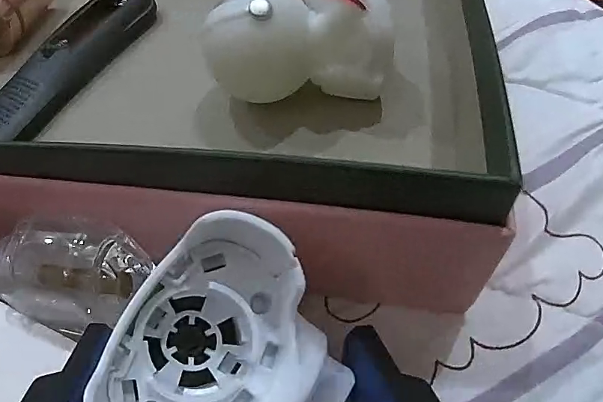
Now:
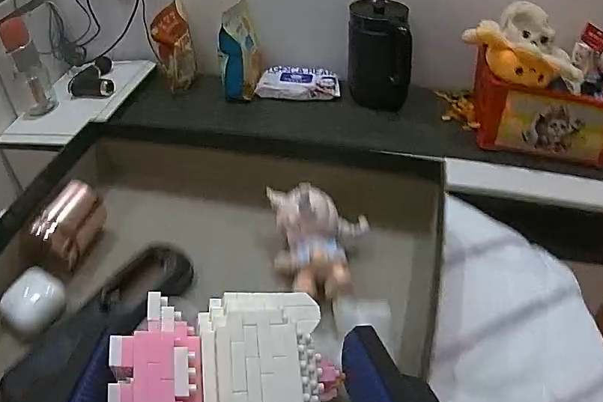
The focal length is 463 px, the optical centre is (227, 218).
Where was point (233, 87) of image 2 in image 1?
out of view
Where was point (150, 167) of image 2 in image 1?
out of view
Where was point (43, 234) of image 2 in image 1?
out of view
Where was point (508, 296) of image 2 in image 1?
[539, 5]
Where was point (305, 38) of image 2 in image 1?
out of view
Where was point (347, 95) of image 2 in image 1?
out of view
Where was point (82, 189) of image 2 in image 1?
out of view
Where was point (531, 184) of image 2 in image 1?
hidden
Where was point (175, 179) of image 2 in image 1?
out of view
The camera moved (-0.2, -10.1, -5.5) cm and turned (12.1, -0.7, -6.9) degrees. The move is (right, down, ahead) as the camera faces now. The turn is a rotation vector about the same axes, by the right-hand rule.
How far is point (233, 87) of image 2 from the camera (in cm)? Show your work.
Match in image 1: out of view, so can't triangulate
Depth ~ 103.9 cm
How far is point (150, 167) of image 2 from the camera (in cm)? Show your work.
Match in image 1: out of view, so can't triangulate
Depth ~ 37.1 cm
